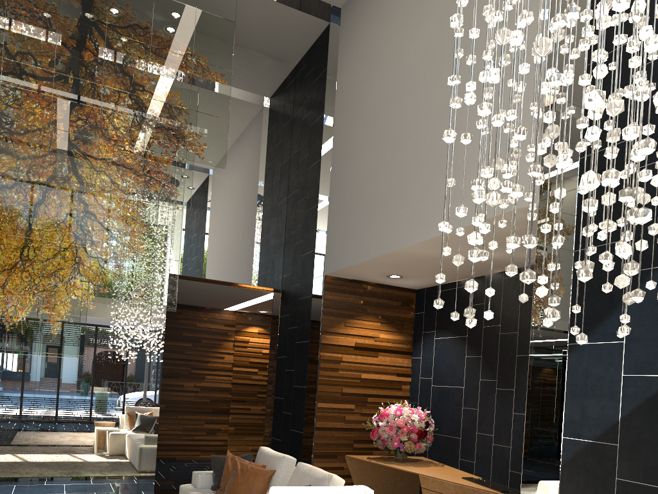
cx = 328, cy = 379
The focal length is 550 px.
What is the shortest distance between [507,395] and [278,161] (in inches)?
179

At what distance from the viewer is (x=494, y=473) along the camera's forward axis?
5595mm

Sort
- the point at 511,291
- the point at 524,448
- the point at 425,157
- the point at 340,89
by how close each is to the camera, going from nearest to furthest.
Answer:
the point at 524,448, the point at 425,157, the point at 511,291, the point at 340,89

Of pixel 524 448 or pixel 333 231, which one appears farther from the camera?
pixel 333 231

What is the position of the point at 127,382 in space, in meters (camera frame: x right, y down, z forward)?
(-2.48, 0.03, 6.82)

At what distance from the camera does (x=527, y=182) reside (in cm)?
369

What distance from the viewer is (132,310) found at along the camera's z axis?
683 centimetres

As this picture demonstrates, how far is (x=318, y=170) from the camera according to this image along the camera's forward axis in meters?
6.81

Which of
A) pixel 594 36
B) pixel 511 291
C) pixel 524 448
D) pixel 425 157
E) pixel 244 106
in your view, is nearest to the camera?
pixel 594 36

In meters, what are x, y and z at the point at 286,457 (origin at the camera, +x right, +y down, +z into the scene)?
(-0.38, 0.69, 4.93)

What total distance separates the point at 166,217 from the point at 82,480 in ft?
10.7

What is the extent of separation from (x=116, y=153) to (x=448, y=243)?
3665 millimetres

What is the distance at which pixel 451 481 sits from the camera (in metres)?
4.90

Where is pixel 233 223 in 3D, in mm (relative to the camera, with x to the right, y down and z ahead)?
(-1270, -2083, 7373)

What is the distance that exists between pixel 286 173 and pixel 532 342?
524cm

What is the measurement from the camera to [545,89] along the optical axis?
152cm

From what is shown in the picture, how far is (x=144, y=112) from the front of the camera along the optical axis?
5.97 m

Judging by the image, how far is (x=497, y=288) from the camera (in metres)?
5.73

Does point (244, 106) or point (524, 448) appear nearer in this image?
point (524, 448)

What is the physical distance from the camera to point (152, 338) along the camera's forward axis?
6.95 m

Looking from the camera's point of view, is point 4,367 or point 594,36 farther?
point 4,367

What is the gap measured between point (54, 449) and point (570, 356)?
5.72 meters

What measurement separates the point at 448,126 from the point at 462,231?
9.22 feet
